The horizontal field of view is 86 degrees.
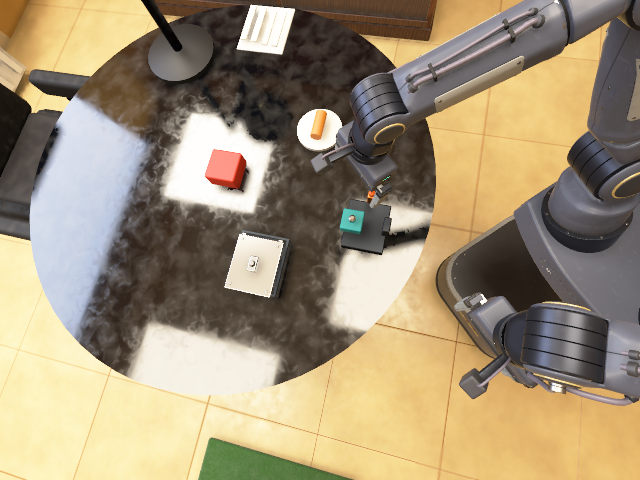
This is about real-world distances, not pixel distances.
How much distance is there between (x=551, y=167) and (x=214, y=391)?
171.3cm

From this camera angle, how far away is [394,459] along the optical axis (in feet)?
4.575

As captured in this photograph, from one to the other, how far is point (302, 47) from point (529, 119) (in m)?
1.287

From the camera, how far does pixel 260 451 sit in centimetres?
145.3

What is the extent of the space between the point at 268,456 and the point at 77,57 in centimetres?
245.5

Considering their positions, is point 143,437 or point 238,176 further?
point 143,437

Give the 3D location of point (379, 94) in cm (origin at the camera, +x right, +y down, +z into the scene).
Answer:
(7.4, -18.1, 42.9)

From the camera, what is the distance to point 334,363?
150.8cm

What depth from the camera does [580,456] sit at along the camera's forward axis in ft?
4.369

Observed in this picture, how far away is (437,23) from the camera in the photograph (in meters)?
1.879

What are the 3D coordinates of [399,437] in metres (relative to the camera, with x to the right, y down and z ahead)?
(0.326, 0.810, 1.412)

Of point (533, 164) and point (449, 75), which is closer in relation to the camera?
point (449, 75)

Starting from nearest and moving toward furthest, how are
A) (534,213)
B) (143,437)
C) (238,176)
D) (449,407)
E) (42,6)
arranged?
1. (534,213)
2. (238,176)
3. (449,407)
4. (143,437)
5. (42,6)

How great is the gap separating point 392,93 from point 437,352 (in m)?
1.306

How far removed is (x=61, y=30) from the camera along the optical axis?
84.80 inches

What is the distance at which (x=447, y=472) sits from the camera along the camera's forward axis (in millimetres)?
1364

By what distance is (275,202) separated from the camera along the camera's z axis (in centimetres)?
87.8

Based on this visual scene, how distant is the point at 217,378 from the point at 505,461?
1.247m

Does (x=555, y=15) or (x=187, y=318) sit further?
(x=187, y=318)

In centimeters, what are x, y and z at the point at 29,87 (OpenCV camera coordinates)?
(-174.5, -91.6, 206.8)

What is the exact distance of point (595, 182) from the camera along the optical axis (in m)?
0.594

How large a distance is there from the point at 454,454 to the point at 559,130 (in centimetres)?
154.2

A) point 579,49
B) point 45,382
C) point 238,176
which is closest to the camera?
point 238,176
